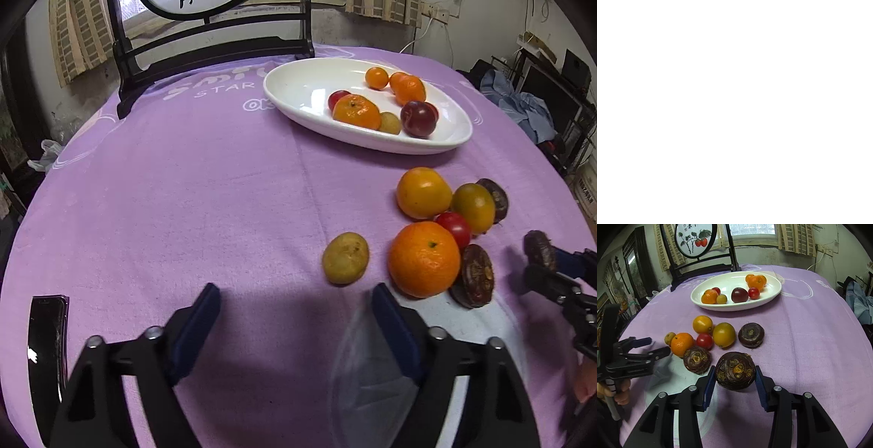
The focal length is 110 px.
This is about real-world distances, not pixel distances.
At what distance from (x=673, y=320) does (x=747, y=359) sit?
0.24 metres

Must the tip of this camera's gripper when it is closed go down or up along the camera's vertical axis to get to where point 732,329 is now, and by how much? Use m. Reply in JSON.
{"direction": "up", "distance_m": 0.054}

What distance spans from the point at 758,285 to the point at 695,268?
112.8 cm

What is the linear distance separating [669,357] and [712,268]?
17.37 inches

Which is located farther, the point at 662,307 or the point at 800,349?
the point at 662,307

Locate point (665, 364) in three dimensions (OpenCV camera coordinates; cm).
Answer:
(-13.6, 4.4, 16.9)

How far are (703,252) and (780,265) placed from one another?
31.63 inches

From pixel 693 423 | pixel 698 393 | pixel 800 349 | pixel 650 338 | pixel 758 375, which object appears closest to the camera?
pixel 693 423

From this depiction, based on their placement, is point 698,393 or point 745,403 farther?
point 745,403

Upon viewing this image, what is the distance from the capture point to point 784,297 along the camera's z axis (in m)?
0.23

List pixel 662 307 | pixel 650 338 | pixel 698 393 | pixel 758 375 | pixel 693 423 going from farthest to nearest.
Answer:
pixel 662 307 → pixel 650 338 → pixel 758 375 → pixel 698 393 → pixel 693 423

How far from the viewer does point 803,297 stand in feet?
0.74

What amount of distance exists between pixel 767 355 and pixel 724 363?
75 mm

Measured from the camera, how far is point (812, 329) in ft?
0.54

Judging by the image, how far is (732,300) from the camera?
22.9 cm

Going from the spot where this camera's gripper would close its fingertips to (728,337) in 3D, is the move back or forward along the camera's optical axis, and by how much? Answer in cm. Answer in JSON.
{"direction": "forward", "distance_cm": 3.0}

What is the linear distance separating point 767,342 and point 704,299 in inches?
6.85

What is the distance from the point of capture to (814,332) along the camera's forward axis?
0.16 metres

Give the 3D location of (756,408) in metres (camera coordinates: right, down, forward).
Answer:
(0.025, 0.083, 0.110)

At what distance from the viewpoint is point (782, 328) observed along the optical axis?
18.1 cm

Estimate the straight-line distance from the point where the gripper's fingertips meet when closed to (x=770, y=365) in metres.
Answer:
0.05

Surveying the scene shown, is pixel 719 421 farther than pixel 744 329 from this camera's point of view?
No

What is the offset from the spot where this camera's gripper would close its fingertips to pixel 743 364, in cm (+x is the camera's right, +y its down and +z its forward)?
(0.7, -1.3, -2.2)

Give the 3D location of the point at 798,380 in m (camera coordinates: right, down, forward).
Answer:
(0.086, 0.054, 0.120)

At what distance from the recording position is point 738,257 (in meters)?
0.81

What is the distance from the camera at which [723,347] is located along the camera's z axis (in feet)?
0.54

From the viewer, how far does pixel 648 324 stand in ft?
0.90
